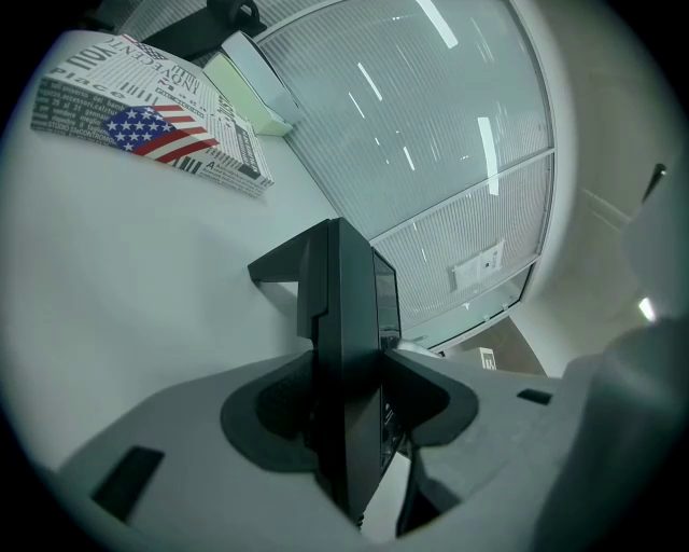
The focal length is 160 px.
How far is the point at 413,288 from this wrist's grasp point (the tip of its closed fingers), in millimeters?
1148

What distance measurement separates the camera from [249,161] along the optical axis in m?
0.15

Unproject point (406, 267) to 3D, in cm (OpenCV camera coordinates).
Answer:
(38.7, -4.0, 101.5)

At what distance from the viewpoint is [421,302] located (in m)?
1.27

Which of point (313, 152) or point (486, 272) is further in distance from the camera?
point (486, 272)

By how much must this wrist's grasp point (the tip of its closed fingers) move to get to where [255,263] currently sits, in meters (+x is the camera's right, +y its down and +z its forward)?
(-0.090, -0.063, 0.027)

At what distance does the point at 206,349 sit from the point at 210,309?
0.088 ft

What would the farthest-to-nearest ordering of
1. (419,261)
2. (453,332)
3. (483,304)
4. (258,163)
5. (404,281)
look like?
(453,332), (483,304), (404,281), (419,261), (258,163)

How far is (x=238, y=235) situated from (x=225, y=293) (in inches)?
2.63

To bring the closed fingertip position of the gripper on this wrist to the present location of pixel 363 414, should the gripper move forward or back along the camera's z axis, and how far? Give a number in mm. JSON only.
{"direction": "back", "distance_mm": 19}

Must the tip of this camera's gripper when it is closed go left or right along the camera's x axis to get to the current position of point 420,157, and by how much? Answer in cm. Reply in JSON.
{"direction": "right", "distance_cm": 32.9}

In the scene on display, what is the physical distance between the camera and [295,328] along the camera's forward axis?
0.16m

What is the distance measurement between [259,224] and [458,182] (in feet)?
3.11

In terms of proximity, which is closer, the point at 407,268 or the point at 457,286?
the point at 407,268

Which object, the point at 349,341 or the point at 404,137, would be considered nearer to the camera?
the point at 349,341

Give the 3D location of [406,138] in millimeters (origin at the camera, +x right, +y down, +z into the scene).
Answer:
(259, -586, 560)

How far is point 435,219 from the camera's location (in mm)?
815

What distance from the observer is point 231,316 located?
103 millimetres

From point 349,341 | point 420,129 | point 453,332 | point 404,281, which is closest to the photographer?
point 349,341

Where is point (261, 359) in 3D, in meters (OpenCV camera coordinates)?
(-0.065, 0.065, 0.107)

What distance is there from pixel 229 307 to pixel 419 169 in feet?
2.82

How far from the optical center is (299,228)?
289mm

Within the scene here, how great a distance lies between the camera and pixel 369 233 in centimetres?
83.8

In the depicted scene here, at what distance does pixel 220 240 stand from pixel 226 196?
0.211ft

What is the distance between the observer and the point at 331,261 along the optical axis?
0.11m

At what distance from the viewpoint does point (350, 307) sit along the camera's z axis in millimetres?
103

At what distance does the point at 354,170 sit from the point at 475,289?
142.8 centimetres
